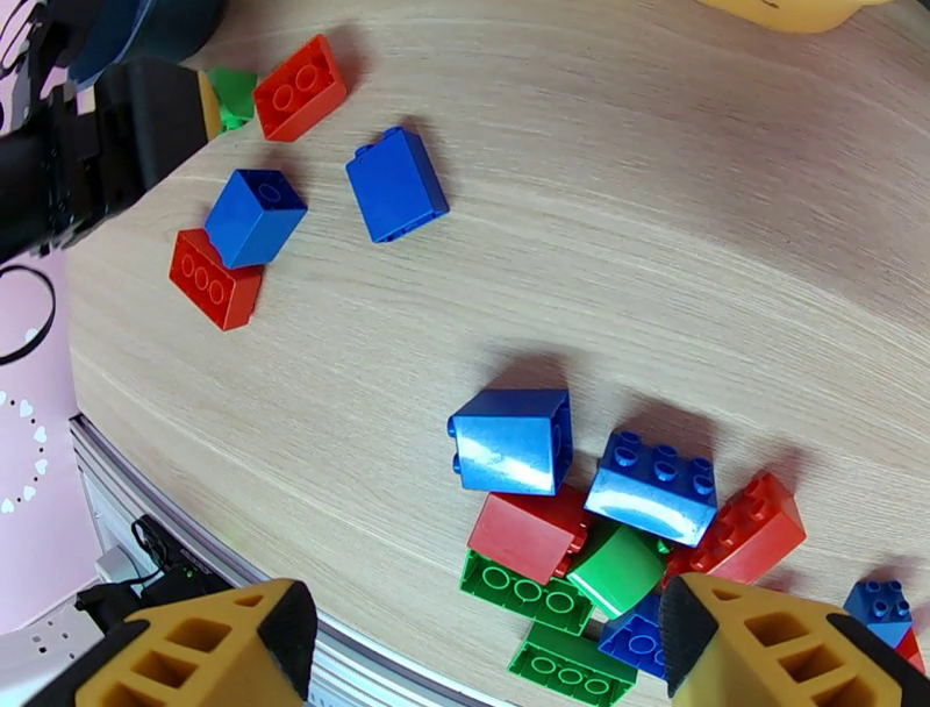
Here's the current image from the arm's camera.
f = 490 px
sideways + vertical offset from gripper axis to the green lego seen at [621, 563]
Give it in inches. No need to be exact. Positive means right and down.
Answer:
2, 3
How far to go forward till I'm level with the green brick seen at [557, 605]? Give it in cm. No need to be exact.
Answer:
7
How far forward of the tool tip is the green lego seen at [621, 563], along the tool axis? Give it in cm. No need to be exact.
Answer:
7
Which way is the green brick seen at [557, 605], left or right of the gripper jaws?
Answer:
right
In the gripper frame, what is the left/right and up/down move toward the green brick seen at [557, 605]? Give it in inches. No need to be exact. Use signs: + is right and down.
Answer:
1, 4
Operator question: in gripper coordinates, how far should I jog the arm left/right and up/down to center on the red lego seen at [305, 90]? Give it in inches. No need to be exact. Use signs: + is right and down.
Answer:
-3, -4
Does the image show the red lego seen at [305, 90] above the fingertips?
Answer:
yep
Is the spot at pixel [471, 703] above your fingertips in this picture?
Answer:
nope
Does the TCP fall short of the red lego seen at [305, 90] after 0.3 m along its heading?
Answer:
nope
